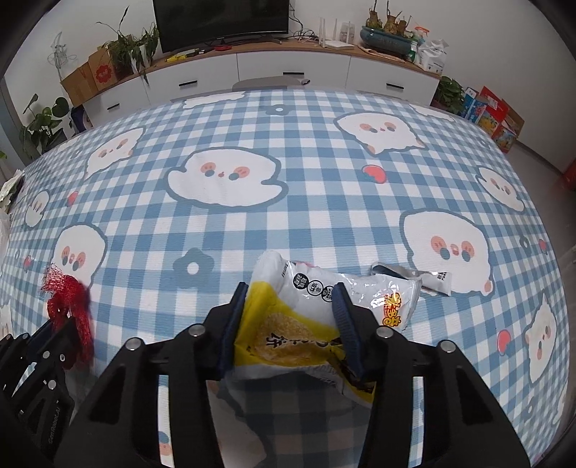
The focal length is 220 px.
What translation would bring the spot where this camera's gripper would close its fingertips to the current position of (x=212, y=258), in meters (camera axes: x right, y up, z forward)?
(-0.054, 0.021, 0.009)

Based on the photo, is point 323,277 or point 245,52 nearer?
point 323,277

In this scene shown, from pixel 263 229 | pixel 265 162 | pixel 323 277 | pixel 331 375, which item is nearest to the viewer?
pixel 331 375

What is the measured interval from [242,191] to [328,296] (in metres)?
0.103

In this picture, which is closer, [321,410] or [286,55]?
[321,410]

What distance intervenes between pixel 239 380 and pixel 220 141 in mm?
203

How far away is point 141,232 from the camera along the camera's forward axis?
0.477ft

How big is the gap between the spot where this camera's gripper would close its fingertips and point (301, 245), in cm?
3.3

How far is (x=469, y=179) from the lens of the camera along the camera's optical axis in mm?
193

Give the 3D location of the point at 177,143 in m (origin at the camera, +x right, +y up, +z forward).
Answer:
(-0.124, 0.097, 0.199)

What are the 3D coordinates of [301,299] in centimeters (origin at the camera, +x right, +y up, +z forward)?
(0.4, -3.3, 10.8)

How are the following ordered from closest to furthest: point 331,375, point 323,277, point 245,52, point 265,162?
point 331,375
point 323,277
point 265,162
point 245,52

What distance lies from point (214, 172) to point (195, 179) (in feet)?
0.058

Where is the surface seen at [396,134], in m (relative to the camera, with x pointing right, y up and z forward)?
(0.119, 0.116, 0.219)

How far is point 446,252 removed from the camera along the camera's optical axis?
145mm

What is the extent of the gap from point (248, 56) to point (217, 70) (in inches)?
6.86

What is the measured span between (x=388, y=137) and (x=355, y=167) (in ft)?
0.247

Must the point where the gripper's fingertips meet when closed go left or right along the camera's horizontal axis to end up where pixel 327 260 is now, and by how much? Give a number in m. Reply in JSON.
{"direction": "right", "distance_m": 0.020}

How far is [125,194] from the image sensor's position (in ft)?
0.539

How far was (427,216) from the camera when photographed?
0.161 metres

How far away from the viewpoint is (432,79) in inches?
33.56

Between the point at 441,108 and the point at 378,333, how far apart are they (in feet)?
5.293

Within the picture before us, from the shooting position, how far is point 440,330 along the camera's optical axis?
0.379 ft

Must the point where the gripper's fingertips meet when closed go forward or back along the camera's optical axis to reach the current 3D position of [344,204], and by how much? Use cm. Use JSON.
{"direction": "forward", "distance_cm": 3.4}

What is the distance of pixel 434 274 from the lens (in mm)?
135

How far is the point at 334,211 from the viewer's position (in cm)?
15.9

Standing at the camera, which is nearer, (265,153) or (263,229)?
(263,229)
